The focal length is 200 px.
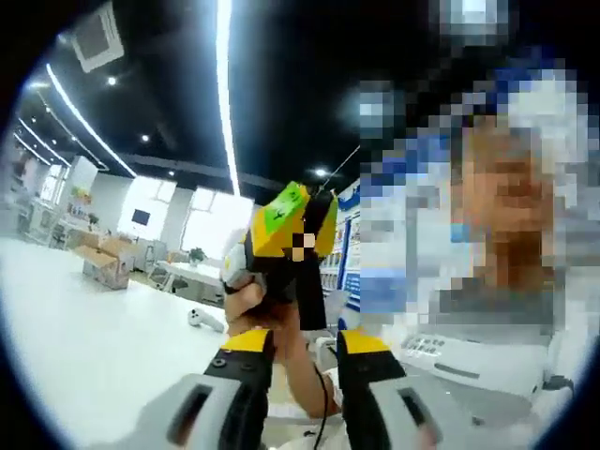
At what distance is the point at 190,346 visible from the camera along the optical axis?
391mm

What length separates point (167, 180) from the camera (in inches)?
184.13

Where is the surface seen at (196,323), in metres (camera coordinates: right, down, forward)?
(-0.354, 0.285, 0.534)

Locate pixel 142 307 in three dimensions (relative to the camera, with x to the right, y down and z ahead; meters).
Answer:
(-0.566, 0.247, 0.481)

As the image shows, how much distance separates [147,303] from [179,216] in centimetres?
504.5

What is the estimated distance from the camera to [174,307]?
63.4cm

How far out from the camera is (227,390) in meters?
0.063

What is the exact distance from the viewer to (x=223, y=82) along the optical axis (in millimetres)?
1419

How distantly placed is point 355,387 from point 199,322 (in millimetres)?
638

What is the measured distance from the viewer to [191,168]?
392.9 cm

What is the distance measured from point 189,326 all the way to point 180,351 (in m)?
0.186

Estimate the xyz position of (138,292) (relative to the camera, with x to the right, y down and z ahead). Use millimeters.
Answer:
(-726, 240, 610)

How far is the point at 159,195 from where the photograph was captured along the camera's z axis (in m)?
4.530

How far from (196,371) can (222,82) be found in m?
2.255

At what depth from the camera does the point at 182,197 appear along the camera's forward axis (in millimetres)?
4768

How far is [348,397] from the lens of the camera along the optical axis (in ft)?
0.204
